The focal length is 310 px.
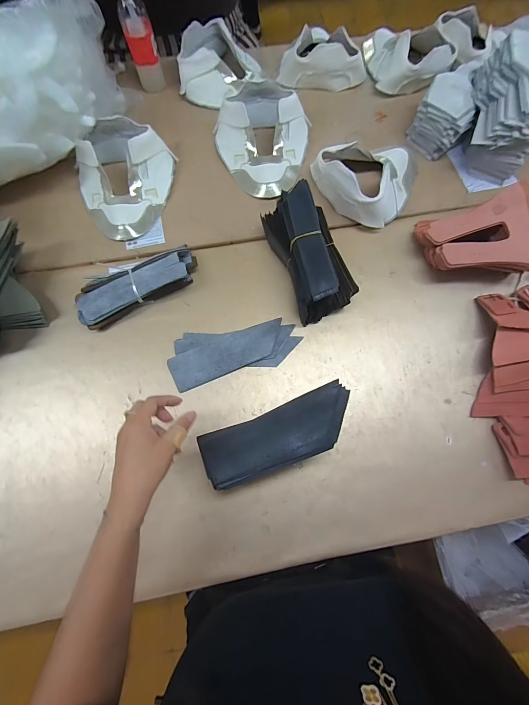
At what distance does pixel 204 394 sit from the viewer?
48.9cm

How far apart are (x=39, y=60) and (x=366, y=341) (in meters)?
0.655

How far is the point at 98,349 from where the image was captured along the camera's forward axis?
0.503m

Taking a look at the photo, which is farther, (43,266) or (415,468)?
(43,266)

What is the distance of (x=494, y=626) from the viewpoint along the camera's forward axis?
0.567 m

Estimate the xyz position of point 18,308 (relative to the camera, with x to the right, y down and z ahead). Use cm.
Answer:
(-39.2, -7.0, 48.7)

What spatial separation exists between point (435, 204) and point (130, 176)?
1.890 feet

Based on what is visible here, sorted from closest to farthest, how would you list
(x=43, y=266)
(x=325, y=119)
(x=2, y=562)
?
1. (x=2, y=562)
2. (x=43, y=266)
3. (x=325, y=119)

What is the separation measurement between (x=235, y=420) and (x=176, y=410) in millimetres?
94

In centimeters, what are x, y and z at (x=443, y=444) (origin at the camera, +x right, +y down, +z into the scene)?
(27.0, 13.9, 46.2)

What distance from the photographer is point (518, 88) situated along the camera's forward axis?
508mm

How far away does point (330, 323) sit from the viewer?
1.712 feet

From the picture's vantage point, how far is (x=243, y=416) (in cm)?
47.7

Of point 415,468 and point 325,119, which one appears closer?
point 415,468

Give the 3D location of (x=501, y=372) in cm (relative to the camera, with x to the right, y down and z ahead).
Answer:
(36.3, 3.0, 46.9)

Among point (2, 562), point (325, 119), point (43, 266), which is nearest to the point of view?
point (2, 562)

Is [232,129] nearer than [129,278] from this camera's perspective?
No

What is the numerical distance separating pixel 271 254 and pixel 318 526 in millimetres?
444

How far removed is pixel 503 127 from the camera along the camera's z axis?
51.6 cm

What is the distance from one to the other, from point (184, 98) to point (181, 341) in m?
0.557

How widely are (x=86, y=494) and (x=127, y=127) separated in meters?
0.625

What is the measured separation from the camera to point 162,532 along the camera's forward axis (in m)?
0.414

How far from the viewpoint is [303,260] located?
455mm
